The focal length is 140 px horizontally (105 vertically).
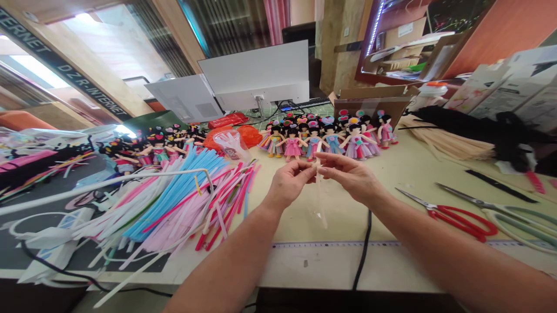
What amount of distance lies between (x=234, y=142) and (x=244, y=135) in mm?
109

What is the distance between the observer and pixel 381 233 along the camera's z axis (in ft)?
0.873

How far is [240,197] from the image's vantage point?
0.379 meters

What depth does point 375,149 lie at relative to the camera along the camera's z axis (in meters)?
0.419

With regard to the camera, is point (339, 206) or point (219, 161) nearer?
point (339, 206)

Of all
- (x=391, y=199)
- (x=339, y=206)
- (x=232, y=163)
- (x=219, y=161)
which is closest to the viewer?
(x=391, y=199)

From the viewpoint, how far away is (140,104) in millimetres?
3117

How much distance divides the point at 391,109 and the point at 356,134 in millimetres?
153

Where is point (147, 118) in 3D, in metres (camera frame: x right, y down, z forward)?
(-0.720, -0.288, 0.757)

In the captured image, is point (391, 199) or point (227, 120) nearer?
point (391, 199)

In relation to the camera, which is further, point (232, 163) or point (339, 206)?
point (232, 163)

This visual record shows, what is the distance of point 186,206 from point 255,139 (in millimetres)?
394

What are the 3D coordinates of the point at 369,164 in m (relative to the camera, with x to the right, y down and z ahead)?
(0.278, 0.030, 0.413)

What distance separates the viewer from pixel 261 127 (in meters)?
0.748

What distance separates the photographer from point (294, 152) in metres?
0.450

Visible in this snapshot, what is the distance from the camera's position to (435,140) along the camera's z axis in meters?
0.426

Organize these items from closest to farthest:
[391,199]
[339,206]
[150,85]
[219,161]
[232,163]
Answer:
1. [391,199]
2. [339,206]
3. [219,161]
4. [232,163]
5. [150,85]

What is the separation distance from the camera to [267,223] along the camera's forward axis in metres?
0.220

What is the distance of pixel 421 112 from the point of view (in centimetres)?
188.7

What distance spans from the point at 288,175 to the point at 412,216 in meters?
0.190

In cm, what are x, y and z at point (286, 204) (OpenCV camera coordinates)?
(1.4, 10.5, 23.0)

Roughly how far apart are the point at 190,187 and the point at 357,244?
399 mm

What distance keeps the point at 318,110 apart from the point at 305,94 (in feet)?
0.471
